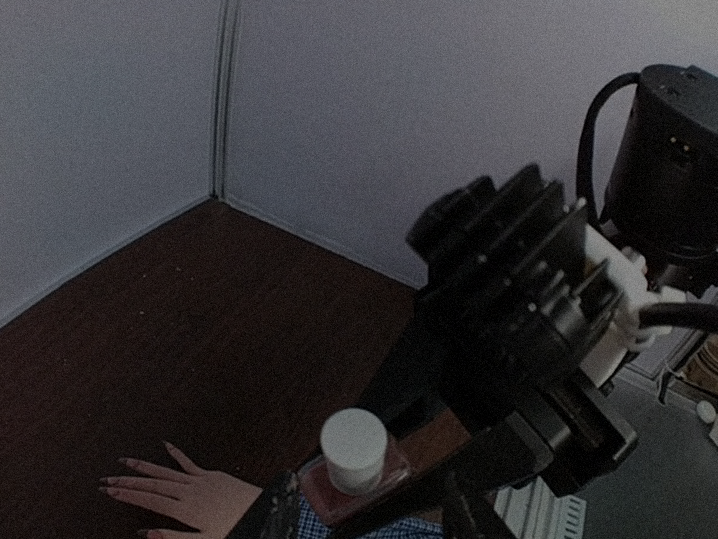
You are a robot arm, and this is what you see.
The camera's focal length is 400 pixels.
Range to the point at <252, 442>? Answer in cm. 41.4 cm
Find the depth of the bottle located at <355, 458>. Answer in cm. 8.8 cm
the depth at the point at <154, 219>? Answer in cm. 72.7 cm
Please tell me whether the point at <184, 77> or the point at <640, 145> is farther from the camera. the point at <184, 77>
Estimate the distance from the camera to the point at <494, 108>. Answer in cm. 54.9 cm
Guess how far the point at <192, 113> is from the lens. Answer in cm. 71.2 cm
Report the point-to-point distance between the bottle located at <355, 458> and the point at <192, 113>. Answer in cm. 79.1 cm
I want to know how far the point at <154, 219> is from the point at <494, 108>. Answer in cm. 65.3 cm
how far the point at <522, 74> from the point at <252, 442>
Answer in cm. 60.9 cm
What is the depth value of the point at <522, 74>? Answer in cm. 50.5 cm
